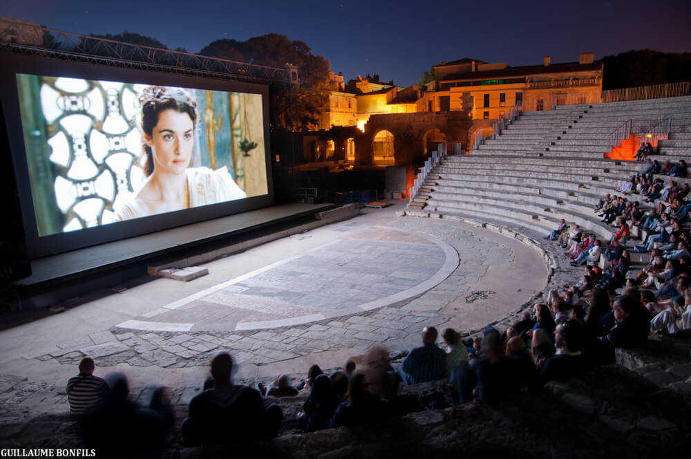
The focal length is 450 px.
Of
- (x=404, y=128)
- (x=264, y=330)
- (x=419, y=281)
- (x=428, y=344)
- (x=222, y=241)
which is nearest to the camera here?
(x=428, y=344)

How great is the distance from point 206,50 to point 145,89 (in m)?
28.5

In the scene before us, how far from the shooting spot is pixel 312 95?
35031 mm

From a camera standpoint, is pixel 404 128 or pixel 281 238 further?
pixel 404 128

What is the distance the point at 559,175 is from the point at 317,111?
23417mm

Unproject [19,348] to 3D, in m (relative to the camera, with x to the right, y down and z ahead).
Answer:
(-5.54, 2.03, 7.61)

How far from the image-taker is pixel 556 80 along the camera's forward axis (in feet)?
116

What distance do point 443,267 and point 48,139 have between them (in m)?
10.6

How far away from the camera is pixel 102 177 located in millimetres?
12625

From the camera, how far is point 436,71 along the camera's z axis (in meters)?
45.2

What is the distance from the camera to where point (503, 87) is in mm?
37562

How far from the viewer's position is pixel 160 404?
3955 mm

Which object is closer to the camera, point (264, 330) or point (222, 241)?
point (264, 330)

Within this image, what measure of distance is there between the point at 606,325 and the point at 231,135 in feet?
48.9

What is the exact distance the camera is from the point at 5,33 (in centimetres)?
1068

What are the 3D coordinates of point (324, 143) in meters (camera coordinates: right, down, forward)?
(-1.83, -7.45, 38.78)

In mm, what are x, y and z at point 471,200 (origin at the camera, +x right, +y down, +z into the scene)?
(5185, -1208, 18406)

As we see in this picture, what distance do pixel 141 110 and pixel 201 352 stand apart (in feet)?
31.2

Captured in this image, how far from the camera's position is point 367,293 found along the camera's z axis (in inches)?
383

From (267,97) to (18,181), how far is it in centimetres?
1050

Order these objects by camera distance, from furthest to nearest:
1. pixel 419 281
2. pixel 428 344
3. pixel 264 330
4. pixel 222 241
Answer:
pixel 222 241 > pixel 419 281 > pixel 264 330 > pixel 428 344

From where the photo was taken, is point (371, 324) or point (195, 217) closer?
point (371, 324)

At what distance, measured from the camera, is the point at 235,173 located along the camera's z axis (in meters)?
17.7
